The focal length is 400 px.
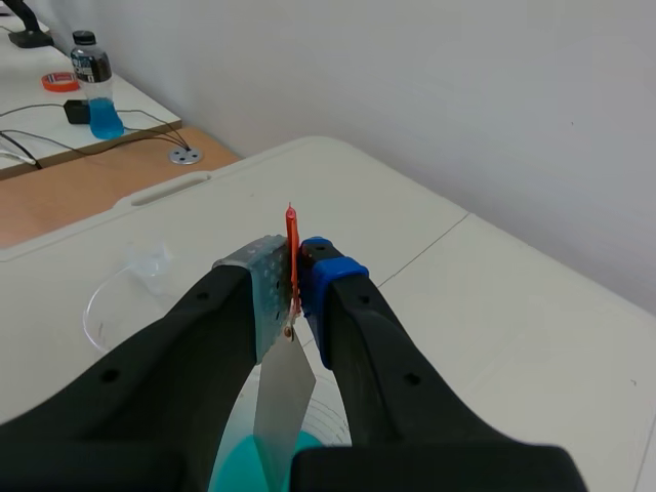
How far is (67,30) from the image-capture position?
1281 millimetres

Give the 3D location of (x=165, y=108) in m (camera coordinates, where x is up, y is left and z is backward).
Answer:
(0.364, 0.451, -1.068)

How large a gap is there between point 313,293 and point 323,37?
652 mm

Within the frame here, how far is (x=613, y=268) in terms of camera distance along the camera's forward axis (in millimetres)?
524

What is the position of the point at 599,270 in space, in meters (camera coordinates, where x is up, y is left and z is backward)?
(-0.035, -0.358, -0.537)

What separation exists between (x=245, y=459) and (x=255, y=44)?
738 mm

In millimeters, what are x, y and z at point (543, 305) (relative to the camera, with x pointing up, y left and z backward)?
(-69, -233, -443)

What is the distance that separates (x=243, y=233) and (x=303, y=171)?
0.15 meters

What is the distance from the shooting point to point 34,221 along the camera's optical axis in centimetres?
72.1

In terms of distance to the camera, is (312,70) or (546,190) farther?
(312,70)

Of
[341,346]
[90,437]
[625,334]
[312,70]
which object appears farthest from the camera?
[312,70]

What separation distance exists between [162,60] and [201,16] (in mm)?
232

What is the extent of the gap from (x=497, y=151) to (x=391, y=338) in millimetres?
550

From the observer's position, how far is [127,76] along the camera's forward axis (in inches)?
45.79

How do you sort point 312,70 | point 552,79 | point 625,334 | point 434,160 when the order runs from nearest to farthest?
point 625,334 < point 552,79 < point 434,160 < point 312,70

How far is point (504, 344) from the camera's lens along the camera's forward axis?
1.311 ft

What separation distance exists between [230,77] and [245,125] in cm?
10.5

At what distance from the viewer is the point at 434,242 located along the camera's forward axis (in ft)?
1.62

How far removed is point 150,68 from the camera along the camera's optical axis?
1.06 m

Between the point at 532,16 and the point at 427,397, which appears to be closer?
the point at 427,397

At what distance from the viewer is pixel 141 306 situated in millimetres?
364

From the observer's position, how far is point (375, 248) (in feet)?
1.55

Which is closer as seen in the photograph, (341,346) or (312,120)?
(341,346)
